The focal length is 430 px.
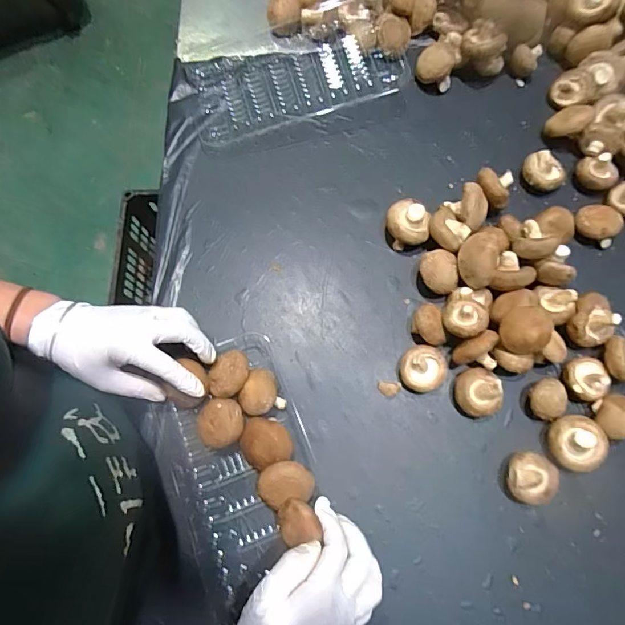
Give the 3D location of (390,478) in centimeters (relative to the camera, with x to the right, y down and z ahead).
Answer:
(7.2, 15.4, 40.1)

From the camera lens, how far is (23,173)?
4.878 feet

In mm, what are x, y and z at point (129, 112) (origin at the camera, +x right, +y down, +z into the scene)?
(-637, -696, 1503)

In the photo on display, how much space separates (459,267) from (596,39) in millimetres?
330

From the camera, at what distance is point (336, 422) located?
41.6 cm

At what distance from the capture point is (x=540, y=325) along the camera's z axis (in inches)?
14.84

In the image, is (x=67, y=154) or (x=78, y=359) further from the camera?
(x=67, y=154)

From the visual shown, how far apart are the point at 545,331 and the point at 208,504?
13.23 inches

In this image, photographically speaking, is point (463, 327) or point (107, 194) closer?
point (463, 327)

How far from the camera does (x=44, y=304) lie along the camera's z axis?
0.371 metres

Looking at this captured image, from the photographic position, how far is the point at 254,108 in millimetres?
508

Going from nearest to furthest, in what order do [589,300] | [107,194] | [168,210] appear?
[589,300] → [168,210] → [107,194]

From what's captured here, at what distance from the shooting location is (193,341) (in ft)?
1.246

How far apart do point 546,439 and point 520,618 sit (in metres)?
0.151

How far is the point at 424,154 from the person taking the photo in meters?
0.494

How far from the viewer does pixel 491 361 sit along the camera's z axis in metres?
0.401

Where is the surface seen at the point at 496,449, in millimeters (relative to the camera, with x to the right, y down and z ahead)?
(172, 128, 405)

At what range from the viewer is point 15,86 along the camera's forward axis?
1.578 meters

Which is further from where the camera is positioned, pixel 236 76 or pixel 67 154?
pixel 67 154

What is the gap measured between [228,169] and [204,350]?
22.6 cm

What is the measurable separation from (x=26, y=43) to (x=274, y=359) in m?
1.874

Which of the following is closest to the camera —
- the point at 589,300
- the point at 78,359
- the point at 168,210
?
the point at 78,359

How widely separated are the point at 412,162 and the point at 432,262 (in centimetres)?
14.2
